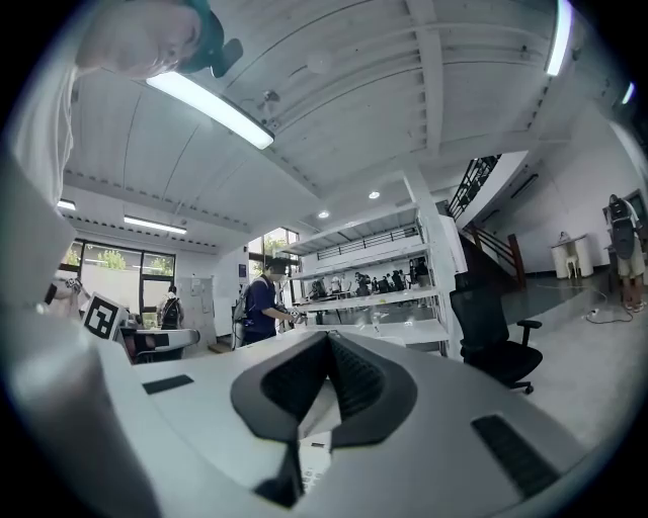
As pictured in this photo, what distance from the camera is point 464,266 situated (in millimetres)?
2754

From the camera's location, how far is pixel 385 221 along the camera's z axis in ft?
5.401

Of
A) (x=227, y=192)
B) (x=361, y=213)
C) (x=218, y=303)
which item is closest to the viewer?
(x=227, y=192)

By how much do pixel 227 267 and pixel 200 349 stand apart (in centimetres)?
254.2

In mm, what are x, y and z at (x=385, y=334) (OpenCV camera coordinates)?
(636, 832, 1499)

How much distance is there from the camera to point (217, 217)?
2.740m

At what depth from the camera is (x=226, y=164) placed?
5.320ft

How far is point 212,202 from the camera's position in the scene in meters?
2.287

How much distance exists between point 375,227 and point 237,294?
183.57 inches

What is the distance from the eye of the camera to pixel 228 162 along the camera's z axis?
5.249 feet

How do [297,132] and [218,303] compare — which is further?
[218,303]

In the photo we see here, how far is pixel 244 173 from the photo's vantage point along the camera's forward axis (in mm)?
1861

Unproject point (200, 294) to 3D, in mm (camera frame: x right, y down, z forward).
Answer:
(-3280, 979, 3304)

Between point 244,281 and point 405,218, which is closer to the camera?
point 405,218

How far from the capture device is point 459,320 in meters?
1.021

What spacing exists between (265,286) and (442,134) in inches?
118.38

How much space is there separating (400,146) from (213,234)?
4.409 metres

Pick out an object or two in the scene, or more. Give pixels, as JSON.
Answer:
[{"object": "telephone", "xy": [312, 466]}]
